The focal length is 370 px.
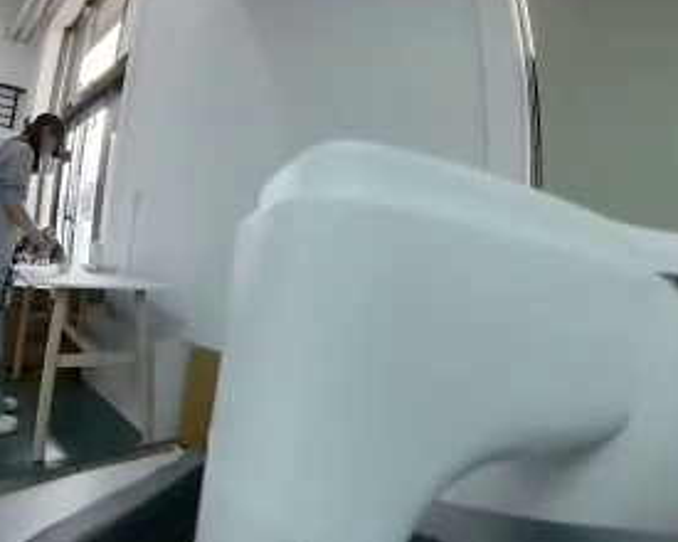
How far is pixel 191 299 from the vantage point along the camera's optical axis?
1656 mm

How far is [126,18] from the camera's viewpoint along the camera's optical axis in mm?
3020

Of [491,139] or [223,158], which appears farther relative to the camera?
[223,158]

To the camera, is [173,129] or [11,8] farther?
[11,8]

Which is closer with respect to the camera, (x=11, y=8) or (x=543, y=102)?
(x=543, y=102)

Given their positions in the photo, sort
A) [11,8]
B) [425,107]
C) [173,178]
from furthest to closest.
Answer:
[11,8]
[173,178]
[425,107]

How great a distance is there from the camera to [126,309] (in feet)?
6.464

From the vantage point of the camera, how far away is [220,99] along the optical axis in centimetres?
161.9

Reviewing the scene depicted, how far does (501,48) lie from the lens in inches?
38.70

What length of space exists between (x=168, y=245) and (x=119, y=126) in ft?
3.899

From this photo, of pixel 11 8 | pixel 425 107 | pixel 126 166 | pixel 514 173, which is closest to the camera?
pixel 514 173

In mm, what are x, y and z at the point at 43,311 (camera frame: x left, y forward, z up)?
(1796, 1799, -255)

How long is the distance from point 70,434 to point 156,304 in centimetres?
80.9

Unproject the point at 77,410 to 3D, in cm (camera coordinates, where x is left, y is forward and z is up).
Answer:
(131.5, 152.8, -74.4)

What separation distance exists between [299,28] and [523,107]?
3.015 ft

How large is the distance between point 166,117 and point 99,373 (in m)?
1.560

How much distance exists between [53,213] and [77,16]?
10.766 ft

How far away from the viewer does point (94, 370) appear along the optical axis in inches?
72.11

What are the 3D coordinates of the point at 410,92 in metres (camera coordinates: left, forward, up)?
(-0.241, 1.136, 0.554)

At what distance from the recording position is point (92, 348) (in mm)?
1336

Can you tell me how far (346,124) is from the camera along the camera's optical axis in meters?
1.255

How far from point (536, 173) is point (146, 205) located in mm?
1893

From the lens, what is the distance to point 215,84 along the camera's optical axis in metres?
1.651
